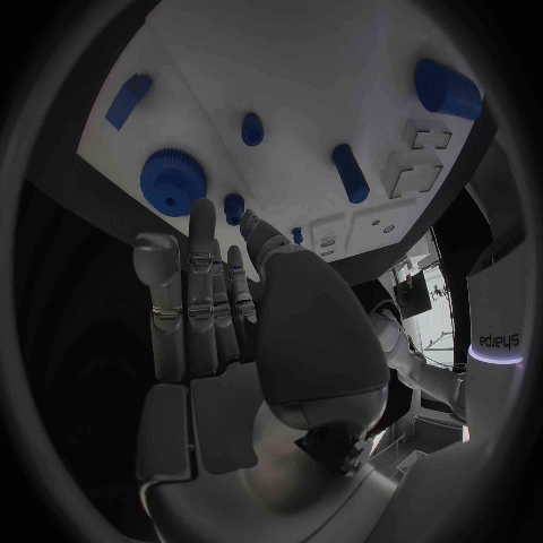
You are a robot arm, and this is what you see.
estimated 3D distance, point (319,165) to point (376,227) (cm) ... 17.0
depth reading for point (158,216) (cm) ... 14.9
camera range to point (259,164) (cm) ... 10.9
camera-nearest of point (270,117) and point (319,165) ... point (270,117)
